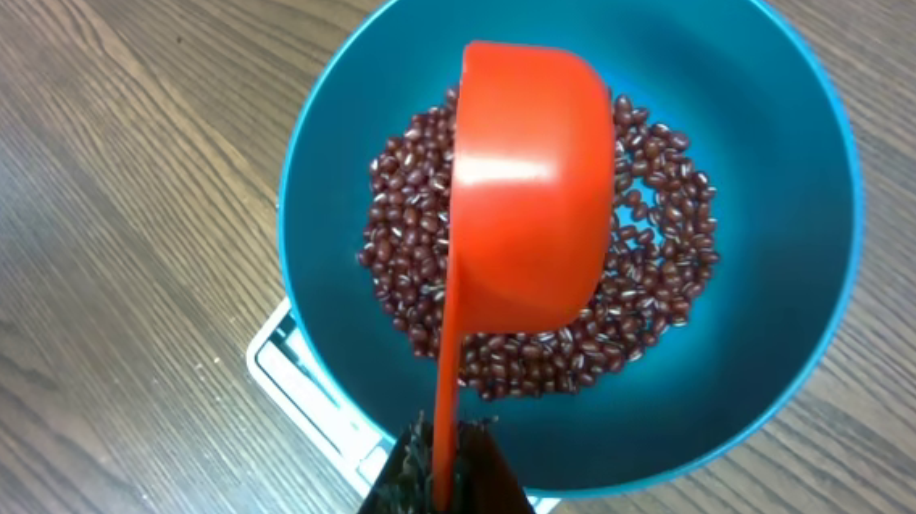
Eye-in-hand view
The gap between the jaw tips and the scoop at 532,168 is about 0.05 metres.
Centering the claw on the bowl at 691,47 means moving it 0.08 metres right and 0.06 metres up.
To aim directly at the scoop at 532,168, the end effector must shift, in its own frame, up.
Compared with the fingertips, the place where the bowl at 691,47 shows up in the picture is higher.
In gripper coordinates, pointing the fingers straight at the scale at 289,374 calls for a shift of 0.08 metres left and 0.08 metres down.
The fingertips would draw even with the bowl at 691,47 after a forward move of 0.12 metres.
